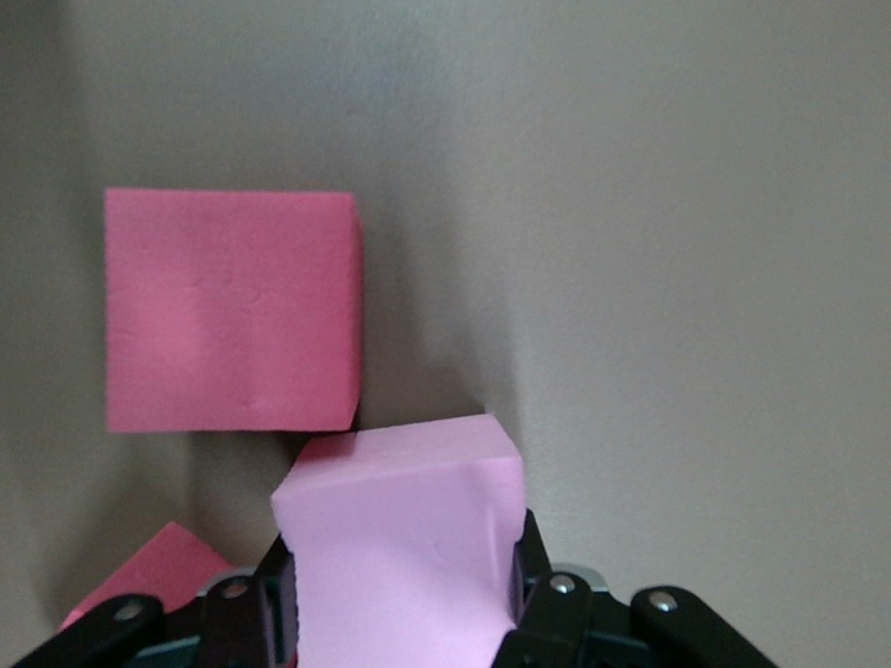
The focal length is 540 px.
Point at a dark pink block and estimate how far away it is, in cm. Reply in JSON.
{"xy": [230, 308], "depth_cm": 13.1}
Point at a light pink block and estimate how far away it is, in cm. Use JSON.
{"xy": [403, 557], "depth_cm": 12.8}
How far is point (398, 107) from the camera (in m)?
0.191
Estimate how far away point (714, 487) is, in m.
0.208
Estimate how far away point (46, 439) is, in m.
0.183
